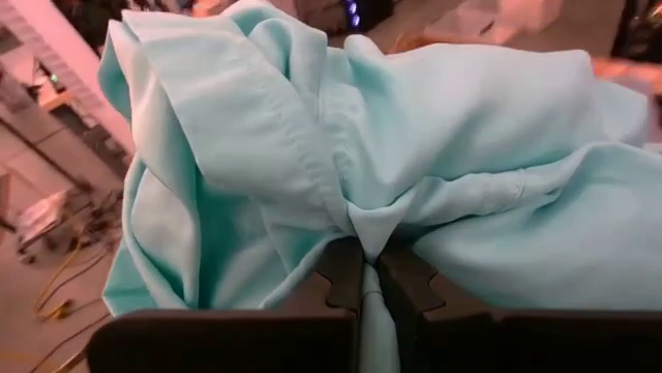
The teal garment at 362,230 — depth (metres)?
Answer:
around 0.090 metres
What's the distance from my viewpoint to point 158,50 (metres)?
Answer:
around 0.095 metres
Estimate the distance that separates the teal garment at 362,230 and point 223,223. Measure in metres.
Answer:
around 0.048 metres
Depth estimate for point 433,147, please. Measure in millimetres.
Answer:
around 94 millimetres
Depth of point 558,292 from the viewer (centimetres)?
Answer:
around 9.5 centimetres
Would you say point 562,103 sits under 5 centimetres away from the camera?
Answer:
nope
